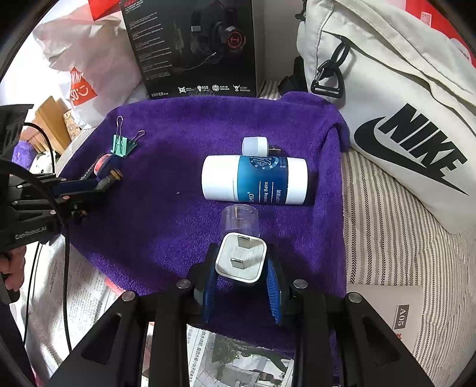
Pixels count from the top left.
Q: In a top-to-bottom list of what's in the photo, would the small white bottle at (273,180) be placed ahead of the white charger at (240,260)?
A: yes
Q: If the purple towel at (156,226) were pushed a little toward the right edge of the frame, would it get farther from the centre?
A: no
